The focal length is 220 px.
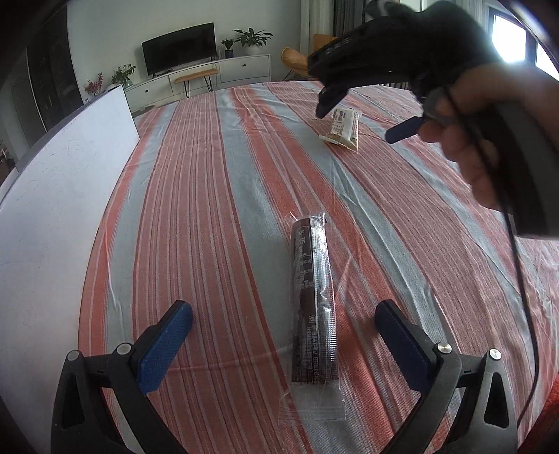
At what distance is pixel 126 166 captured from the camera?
8.22 inches

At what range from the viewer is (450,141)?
0.269ft

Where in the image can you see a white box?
(52, 217)

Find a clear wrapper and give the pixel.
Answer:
[314, 307]

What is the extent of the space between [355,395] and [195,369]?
3.28 inches

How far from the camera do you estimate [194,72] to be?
173.7cm

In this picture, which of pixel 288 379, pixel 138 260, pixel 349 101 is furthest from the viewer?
pixel 349 101

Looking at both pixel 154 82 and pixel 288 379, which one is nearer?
pixel 288 379

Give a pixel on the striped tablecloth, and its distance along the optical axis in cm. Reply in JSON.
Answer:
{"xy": [217, 196], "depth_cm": 16.6}

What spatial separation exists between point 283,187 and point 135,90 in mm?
2814

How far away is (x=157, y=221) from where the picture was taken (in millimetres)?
152

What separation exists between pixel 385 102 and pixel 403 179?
0.296 meters

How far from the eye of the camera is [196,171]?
188 millimetres

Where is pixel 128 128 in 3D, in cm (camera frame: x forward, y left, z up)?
(21.4, 21.8, 15.7)

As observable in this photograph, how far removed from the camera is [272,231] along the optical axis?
5.66 inches

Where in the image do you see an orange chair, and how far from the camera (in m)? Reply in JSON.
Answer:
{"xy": [297, 59], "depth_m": 1.448}

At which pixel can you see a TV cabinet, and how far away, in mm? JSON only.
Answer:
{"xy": [239, 68], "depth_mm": 1884}

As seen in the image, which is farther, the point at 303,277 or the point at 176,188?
the point at 176,188

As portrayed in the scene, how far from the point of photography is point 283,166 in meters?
0.187

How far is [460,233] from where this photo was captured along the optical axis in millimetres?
142

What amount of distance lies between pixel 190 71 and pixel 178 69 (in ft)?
0.584

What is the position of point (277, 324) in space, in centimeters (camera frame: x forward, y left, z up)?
(10.8, 0.2, -4.5)
